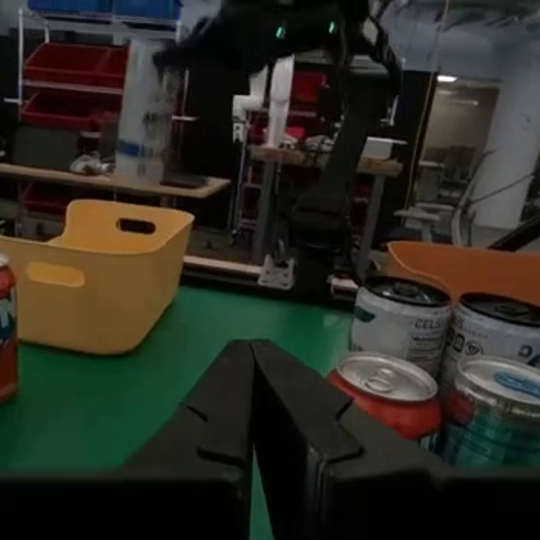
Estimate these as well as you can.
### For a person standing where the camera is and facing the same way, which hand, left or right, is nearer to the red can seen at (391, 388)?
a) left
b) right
b)

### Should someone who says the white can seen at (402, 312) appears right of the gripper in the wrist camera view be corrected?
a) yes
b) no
b)

